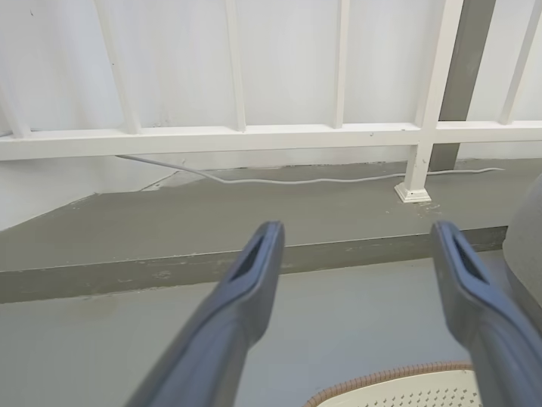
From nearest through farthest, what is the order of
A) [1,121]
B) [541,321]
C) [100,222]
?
[541,321] < [1,121] < [100,222]

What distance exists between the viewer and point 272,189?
914mm

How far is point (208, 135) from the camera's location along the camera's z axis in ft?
2.414

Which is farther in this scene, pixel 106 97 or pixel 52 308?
pixel 106 97

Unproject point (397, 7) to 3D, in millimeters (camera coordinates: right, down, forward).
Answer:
(298, -469, 842)

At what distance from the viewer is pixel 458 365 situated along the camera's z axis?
0.422 meters

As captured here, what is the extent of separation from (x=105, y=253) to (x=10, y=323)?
7.57 inches

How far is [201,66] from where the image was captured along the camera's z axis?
0.913m

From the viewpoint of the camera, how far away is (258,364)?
612 mm

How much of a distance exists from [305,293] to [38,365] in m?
0.451

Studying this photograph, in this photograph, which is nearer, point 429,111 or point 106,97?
point 429,111

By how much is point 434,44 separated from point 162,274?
0.682 m

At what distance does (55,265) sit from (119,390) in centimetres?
26.4

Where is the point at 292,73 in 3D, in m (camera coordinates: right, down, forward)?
(0.057, -0.321, 0.924)

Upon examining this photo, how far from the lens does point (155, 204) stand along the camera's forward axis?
0.879 metres

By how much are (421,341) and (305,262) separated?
27.3 centimetres

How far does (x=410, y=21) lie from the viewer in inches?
33.89

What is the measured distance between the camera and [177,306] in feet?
2.390

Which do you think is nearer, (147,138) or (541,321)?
(541,321)

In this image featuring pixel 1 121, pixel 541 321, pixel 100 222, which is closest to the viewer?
pixel 541 321

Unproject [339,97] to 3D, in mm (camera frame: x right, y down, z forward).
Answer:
(134, -208, 719)

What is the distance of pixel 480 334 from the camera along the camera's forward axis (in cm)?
6.5

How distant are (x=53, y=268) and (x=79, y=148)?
21.9 centimetres
